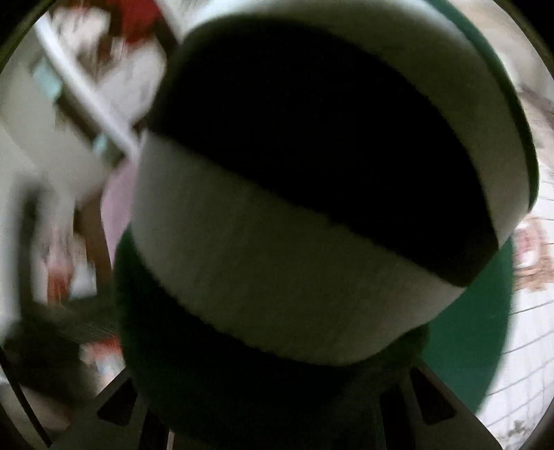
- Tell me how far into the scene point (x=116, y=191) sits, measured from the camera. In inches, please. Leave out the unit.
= 20.9
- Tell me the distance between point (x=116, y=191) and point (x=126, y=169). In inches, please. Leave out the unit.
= 3.9
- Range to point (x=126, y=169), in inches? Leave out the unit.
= 22.7
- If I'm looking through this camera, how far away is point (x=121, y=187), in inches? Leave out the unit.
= 20.9
